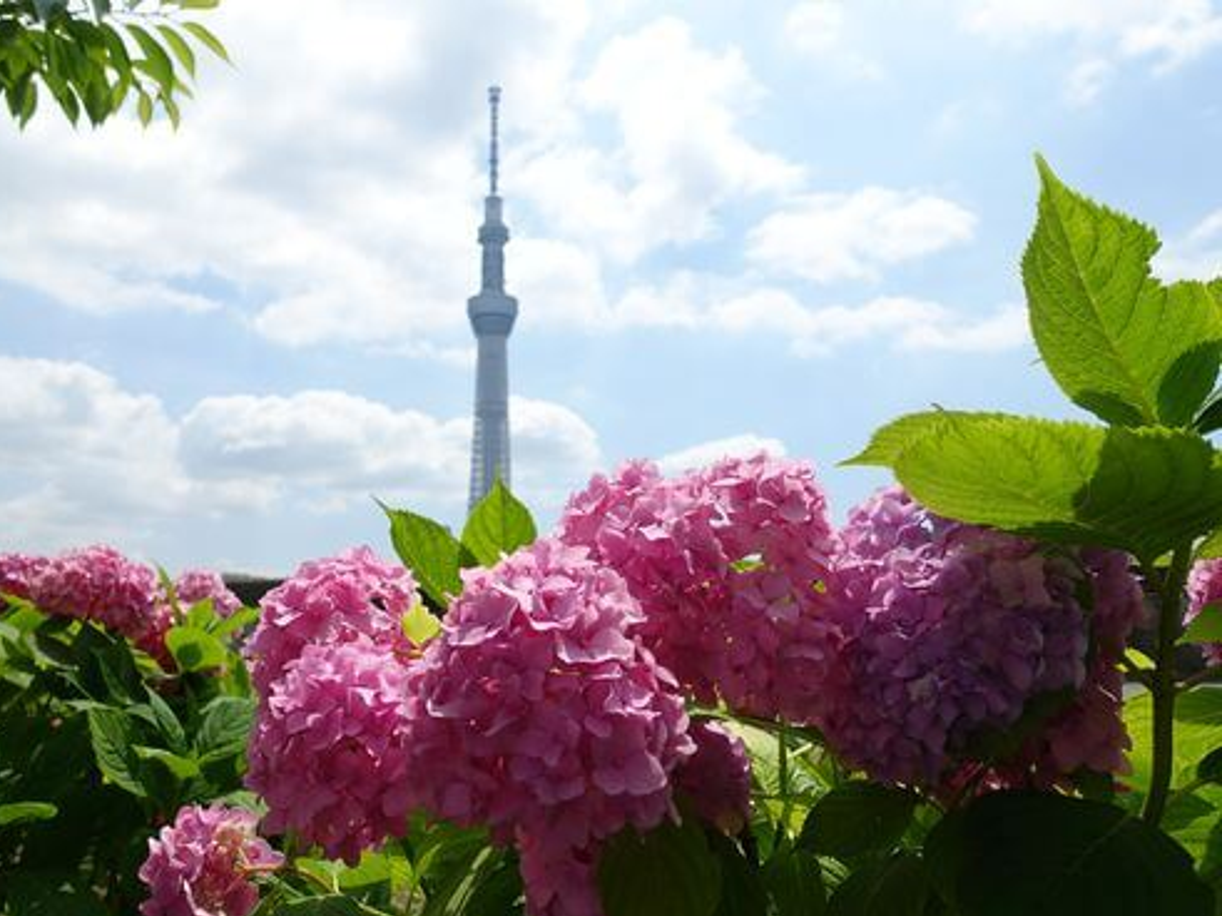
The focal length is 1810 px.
What is the true length of the green leaf at (x=1116, y=314), not its size in pixels?
1. 14.9 cm
2. 3.1 cm
3. 5.2 cm
4. 8.8 cm
1.
Would a ruler show the magenta hydrangea flower at (x=974, y=648) as wider than 8.5 cm?
1. Yes
2. No
1.
Distance from the plant stem at (x=1166, y=685) to the magenta hydrangea flower at (x=974, y=648)?
1. 23.1 cm
2. 43.8 cm
3. 12.2 cm
3.
If I'm looking through this camera, how far away is the serrated green leaf at (x=857, y=820)?
1. 47.5 cm
2. 24.9 cm
3. 13.1 cm
4. 90.5 cm
4.
3 cm of clearance, enough for the green leaf at (x=1116, y=314)?
1. Yes
2. No
2.
what's the real distance the serrated green leaf at (x=857, y=820) to the green leaf at (x=1116, y=314)
1. 81.7 cm
2. 139.5 cm
3. 47.9 cm
4. 28.0 cm
4.
